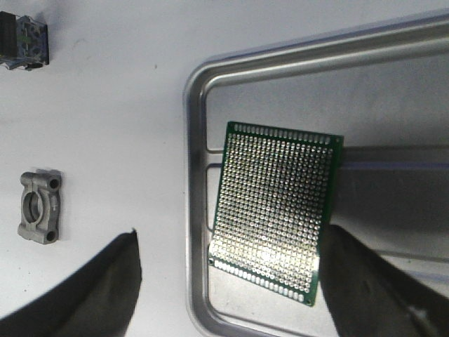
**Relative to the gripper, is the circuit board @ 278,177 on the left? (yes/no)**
no

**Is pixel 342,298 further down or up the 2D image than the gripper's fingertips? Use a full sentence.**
In the 2D image, pixel 342,298 appears further down.

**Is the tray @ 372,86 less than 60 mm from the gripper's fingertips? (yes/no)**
no

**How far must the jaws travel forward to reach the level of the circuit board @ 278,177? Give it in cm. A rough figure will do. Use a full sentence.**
Moving straight along its axis, the tool tip reaches the level of the circuit board @ 278,177 after 6 cm.

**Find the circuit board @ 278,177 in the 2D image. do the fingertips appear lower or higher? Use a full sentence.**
The fingertips are lower in the 2D image.

